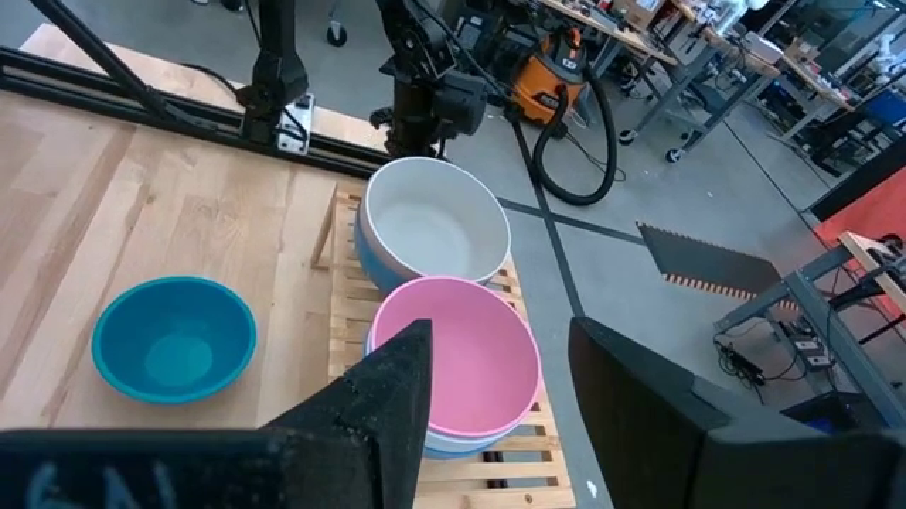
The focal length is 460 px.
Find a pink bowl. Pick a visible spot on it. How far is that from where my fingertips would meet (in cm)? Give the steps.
Where the fingertips would meet: at (498, 335), depth ~ 10.9 cm
Pink bowl: at (486, 381), depth ~ 41.7 cm
Forward = object depth - fingertip depth = 41.7 - 10.9 = 30.8 cm
Right of the fingertips ~ 1.8 cm
Down from the fingertips ~ 9.5 cm
Straight-line distance = sqrt(forward**2 + right**2 + down**2) = sqrt(30.8**2 + 1.8**2 + 9.5**2) = 32.3 cm
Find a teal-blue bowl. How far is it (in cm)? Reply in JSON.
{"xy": [174, 330], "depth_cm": 55.2}
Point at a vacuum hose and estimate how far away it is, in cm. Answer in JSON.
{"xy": [532, 157], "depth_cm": 285.8}
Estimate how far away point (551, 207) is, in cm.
269.0
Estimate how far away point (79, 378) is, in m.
0.484
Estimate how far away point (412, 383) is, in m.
0.079
